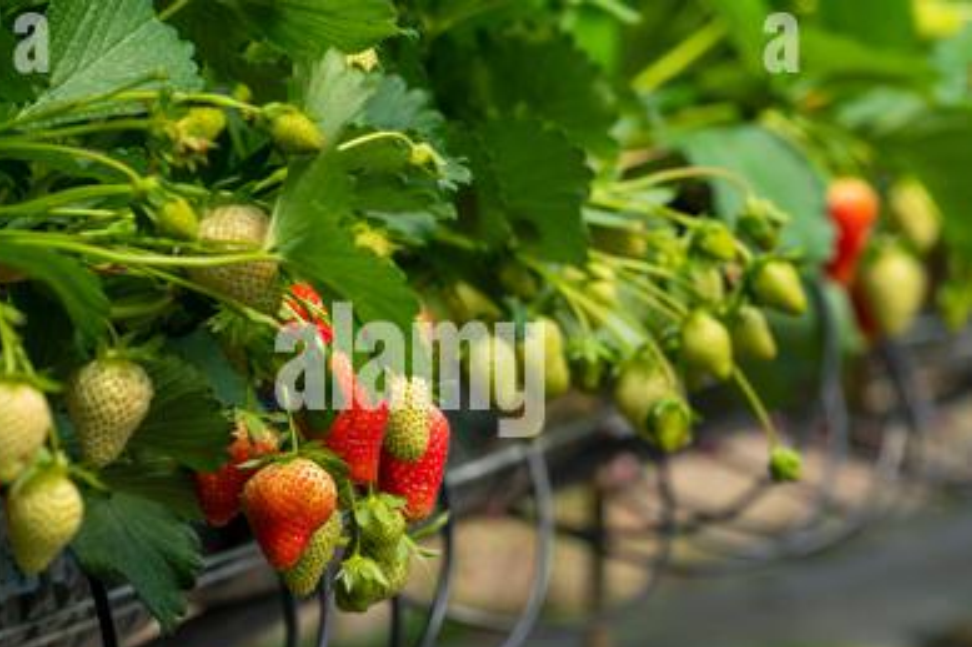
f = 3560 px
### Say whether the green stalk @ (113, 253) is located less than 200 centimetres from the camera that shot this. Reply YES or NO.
YES

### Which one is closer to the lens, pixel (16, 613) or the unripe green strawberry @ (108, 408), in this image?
the unripe green strawberry @ (108, 408)

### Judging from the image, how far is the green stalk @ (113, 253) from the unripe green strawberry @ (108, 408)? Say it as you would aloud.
five centimetres

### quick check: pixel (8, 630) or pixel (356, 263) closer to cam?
pixel (356, 263)

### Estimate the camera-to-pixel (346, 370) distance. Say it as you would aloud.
one hundred fourteen centimetres

